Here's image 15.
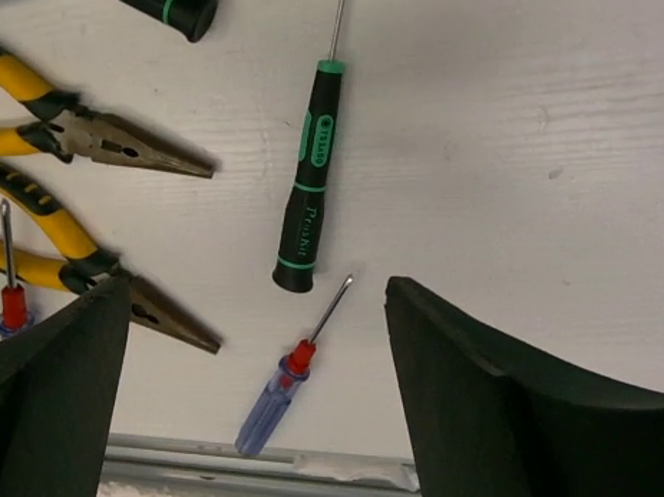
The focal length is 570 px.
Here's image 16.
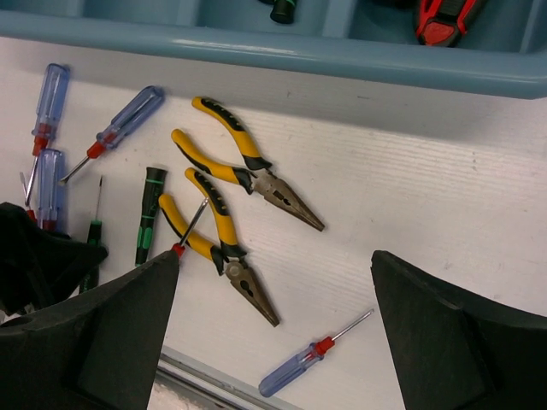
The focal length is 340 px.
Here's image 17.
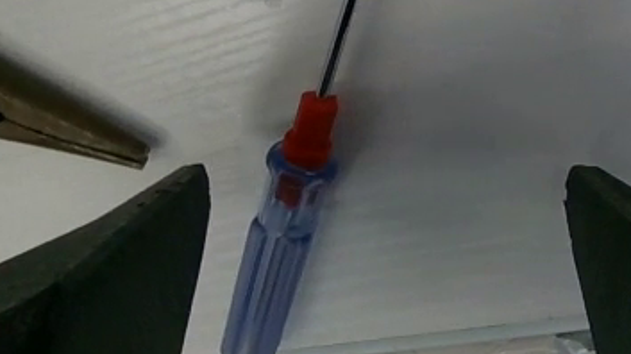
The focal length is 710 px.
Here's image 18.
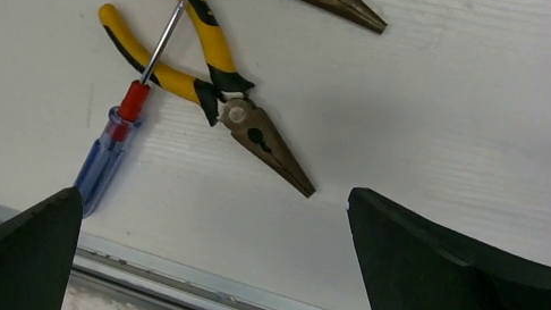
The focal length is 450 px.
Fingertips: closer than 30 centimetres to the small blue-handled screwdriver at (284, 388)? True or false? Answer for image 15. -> True
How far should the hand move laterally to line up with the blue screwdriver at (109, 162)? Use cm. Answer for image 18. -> 6.4 centimetres left
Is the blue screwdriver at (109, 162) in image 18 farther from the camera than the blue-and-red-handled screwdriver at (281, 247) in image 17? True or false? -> True
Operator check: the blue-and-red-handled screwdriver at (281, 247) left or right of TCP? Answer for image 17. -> Left
